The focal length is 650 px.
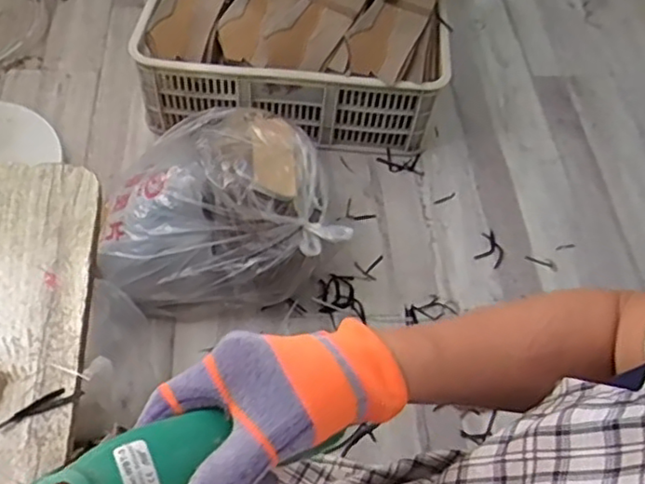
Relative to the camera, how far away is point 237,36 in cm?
127.9

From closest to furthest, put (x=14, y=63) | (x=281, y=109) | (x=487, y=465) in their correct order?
(x=487, y=465) → (x=281, y=109) → (x=14, y=63)

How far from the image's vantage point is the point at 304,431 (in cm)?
32.9

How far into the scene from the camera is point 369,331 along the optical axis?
0.374 m

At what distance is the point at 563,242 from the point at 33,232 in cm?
107.0

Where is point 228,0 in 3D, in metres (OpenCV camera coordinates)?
(-0.191, -0.491, 1.317)

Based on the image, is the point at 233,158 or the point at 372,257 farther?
the point at 372,257

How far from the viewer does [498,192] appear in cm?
141.1

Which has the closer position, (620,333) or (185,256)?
(620,333)

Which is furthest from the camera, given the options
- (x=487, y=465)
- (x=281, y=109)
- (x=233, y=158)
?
(x=281, y=109)

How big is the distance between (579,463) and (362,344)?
121 millimetres

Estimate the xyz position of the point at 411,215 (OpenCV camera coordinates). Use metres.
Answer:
(0.182, -0.054, 1.334)

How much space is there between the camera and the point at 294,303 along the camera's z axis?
1194mm

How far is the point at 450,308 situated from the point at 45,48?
112.6cm

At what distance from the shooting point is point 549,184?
1.438 meters

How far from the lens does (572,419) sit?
0.325 m

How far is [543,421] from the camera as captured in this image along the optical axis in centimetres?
33.8

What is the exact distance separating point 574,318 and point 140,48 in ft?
3.579

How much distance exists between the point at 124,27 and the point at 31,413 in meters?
1.307

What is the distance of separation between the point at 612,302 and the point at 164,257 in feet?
2.402

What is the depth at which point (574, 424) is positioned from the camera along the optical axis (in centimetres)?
32.1

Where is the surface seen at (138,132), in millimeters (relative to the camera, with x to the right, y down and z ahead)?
(-404, -240, 1414)

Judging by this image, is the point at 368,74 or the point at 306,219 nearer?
the point at 306,219
